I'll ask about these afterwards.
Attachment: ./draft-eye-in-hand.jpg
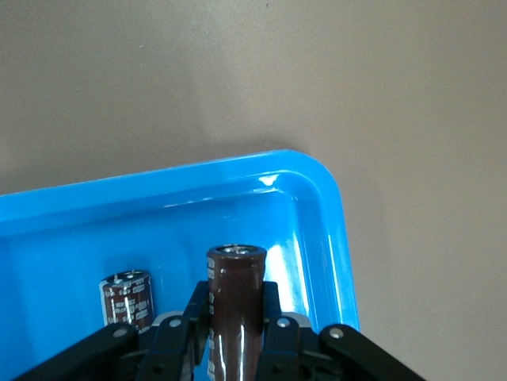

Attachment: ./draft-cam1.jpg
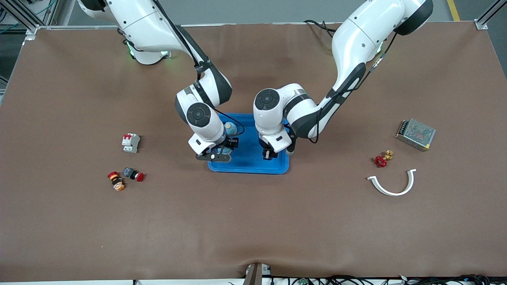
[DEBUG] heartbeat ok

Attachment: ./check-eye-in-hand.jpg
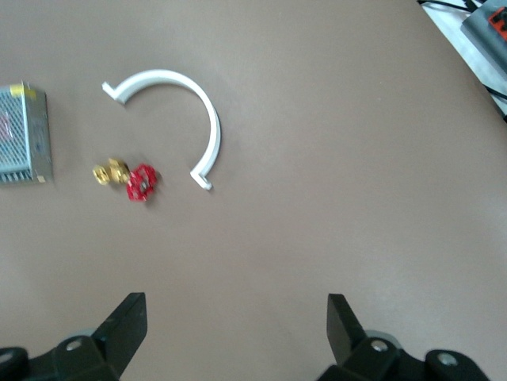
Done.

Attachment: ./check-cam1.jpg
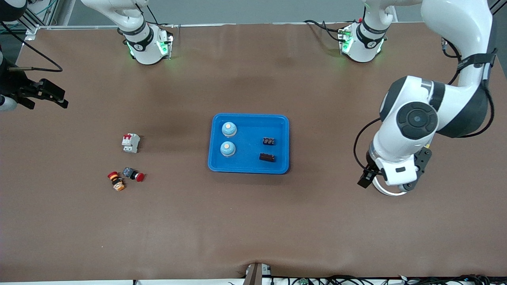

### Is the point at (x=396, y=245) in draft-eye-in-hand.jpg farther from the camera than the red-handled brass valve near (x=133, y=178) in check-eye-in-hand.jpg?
nope

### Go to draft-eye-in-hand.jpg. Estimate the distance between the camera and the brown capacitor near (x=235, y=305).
5.4 in

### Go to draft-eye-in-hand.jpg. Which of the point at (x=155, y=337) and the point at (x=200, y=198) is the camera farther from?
the point at (x=200, y=198)

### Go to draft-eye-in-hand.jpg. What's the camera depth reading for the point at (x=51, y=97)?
7.8 in

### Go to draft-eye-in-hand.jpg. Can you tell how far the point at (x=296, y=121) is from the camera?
8.5 in

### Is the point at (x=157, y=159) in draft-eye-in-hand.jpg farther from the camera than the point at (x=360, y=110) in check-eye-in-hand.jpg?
nope

